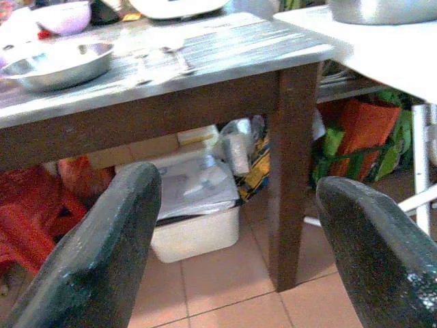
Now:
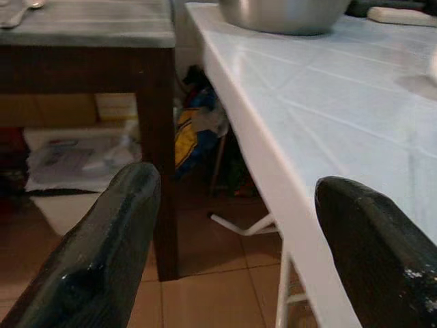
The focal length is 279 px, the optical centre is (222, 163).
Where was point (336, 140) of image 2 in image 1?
out of view
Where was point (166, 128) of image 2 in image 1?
[304, 138]
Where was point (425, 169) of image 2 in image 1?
out of view
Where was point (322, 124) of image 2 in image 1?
out of view
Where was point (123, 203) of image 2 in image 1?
on the gripper
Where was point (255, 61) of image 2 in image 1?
out of view
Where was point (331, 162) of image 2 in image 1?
out of view
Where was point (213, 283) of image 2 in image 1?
[330, 283]
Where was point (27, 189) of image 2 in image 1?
hidden
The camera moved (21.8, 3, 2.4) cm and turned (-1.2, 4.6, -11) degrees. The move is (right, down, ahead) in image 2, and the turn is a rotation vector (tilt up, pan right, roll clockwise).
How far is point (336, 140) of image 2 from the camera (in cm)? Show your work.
Same point in image 1: out of view, so can't triangulate
Depth ≈ 19.5 cm
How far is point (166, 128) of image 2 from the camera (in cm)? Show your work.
Same point in image 1: (304, 138)
Lens distortion: small
Corrected for the turn = (304, 138) rotated by (1.2, -4.6, 11) degrees = (284, 146)
Disparity in x = 284 − 166 = 118 px
Pixels from centre = 284 − 222 = 62 px
Depth = (focal length × move right − pixels from centre × move ahead) / disparity = (279 × 21.8 − 62 × 2.4) / 118 = (6082.2 − 148.8) / 118 = 5933.4 / 118 = 50.3 cm
